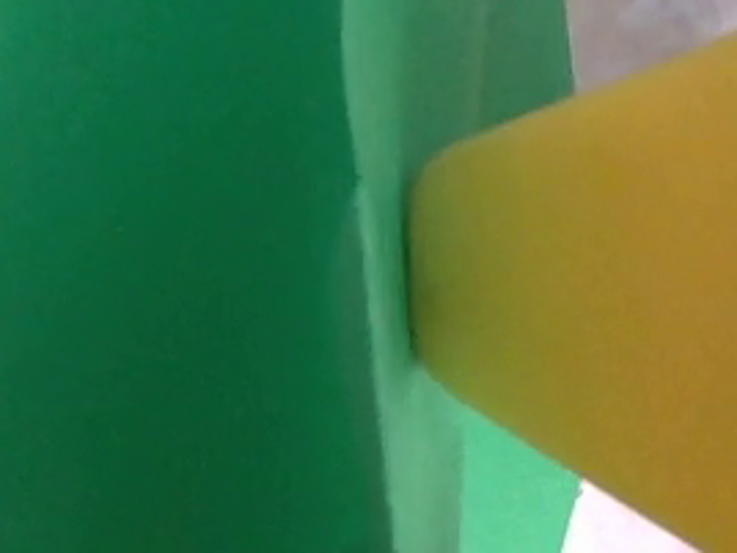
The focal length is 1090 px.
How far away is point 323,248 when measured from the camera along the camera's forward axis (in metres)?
0.109

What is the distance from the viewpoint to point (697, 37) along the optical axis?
171 mm

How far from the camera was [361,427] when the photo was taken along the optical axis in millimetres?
107

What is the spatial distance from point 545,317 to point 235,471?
0.044m

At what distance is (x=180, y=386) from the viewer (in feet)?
0.314

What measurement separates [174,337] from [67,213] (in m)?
0.014

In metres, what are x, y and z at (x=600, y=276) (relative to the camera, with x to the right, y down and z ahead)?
(0.013, 0.000, 0.060)

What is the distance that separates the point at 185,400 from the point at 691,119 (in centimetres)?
5.6

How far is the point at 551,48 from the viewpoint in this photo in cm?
14.0

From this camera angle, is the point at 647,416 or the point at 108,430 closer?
the point at 647,416

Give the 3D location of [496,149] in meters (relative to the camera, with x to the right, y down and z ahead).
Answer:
(0.008, -0.008, 0.069)

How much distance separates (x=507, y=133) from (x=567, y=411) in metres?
0.018

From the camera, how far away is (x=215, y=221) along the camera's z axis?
0.327 ft

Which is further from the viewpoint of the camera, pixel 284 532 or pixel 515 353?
pixel 284 532

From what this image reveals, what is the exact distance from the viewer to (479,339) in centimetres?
7.1

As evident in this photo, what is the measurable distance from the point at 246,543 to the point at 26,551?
2.2 centimetres

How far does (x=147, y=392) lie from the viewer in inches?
3.66

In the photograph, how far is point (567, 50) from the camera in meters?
0.143

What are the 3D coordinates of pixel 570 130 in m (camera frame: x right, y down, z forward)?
(0.012, -0.008, 0.062)

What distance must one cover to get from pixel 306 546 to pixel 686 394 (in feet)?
0.191
